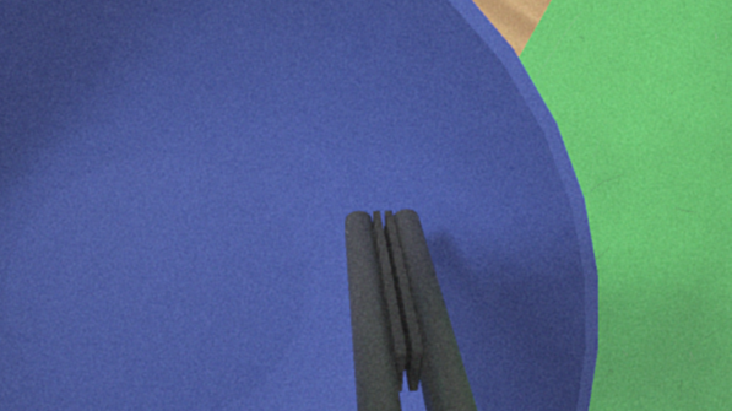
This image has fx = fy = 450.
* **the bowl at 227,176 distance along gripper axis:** 3.0cm.
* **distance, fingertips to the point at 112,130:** 7.0cm.
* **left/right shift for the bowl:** Left: 3.7cm.
